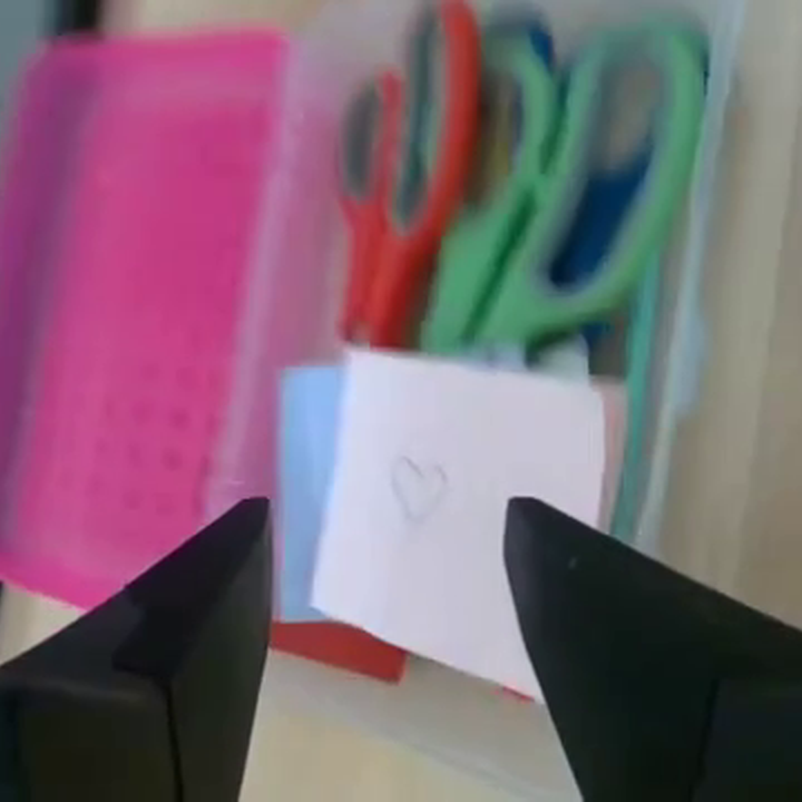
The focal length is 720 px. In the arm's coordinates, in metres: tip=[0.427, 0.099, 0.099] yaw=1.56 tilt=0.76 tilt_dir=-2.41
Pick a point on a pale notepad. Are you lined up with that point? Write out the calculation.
Pale notepad: pixel (462, 435)
Going straight down, the gripper lands at: (578, 535)
Offset right in the image ≈ -0.017 m
Offset up in the image ≈ 0.025 m
Image right, in the arm's axes = (cos(yaw), sin(yaw)) = (cos(1.56), sin(1.56)) = (0.011, 1.000)
Image up, in the arm's axes = (-sin(yaw), cos(yaw)) = (-1.000, 0.011)
Move = offset right × image right + offset up × image up = -0.017 × (0.011, 1.000) + 0.025 × (-1.000, 0.011) = (-0.025, -0.017) m
New position = tip + move = (0.427, 0.099) + (-0.025, -0.017) = (0.402, 0.082) m
Distance to move = √((-0.025)² + (-0.017)²) = 0.030 m
Lined up (within 0.02 m)? 0.030 ≥ 0.02, so no
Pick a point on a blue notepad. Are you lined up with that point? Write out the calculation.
Blue notepad: pixel (308, 382)
Going straight down, the gripper lands at: (578, 535)
Offset right in the image ≈ -0.070 m
Offset up in the image ≈ 0.047 m
Image right, in the arm's axes = (cos(yaw), sin(yaw)) = (cos(1.56), sin(1.56)) = (0.011, 1.000)
Image up, in the arm's axes = (-sin(yaw), cos(yaw)) = (-1.000, 0.011)
Move = offset right × image right + offset up × image up = -0.070 × (0.011, 1.000) + 0.047 × (-1.000, 0.011) = (-0.048, -0.069) m
New position = tip + move = (0.427, 0.099) + (-0.048, -0.069) = (0.379, 0.030) m
Distance to move = √((-0.048)² + (-0.069)²) = 0.084 m
Lined up (within 0.02 m)? 0.084 ≥ 0.02, so no
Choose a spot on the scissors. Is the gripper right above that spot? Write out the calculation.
Scissors: pixel (413, 114)
Going straight down, the gripper lands at: (578, 535)
Offset right in the image ≈ -0.028 m
Offset up in the image ≈ 0.118 m
Image right, in the arm's axes = (cos(yaw), sin(yaw)) = (cos(1.56), sin(1.56)) = (0.011, 1.000)
Image up, in the arm's axes = (-sin(yaw), cos(yaw)) = (-1.000, 0.011)
Move = offset right × image right + offset up × image up = -0.028 × (0.011, 1.000) + 0.118 × (-1.000, 0.011) = (-0.118, -0.027) m
New position = tip + move = (0.427, 0.099) + (-0.118, -0.027) = (0.309, 0.072) m
Distance to move = √((-0.118)² + (-0.027)²) = 0.121 m
Lined up (within 0.02 m)? 0.121 ≥ 0.02, so no
